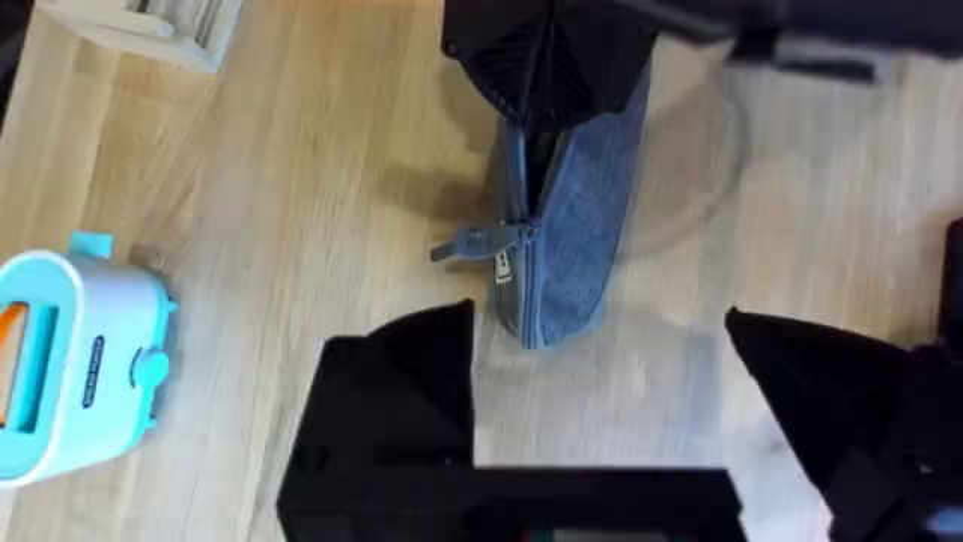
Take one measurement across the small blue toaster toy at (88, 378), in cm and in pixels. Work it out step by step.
Physical span ≈ 14.6 cm
Edges: (88, 234), (88, 465)
Span in pixels = 465 − 234 = 231 px
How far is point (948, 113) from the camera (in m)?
0.364
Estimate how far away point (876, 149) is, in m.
0.367
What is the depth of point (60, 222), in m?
0.427
